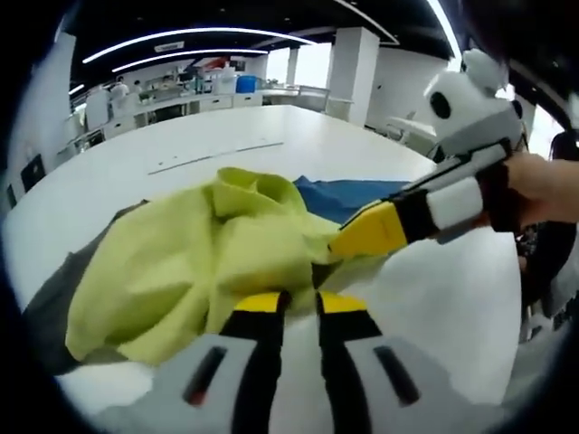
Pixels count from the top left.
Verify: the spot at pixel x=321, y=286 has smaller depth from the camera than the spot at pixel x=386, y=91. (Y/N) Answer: Y.
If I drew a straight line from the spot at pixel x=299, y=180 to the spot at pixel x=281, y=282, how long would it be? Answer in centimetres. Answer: 17 cm.
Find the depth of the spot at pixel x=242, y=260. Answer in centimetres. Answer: 10 cm.
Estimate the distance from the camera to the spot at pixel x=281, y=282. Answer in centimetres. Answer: 11 cm.
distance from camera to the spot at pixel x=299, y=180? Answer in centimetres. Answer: 26 cm.
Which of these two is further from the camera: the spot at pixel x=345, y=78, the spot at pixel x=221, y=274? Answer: The spot at pixel x=345, y=78.
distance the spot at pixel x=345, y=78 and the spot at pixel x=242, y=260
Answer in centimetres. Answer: 474 cm.
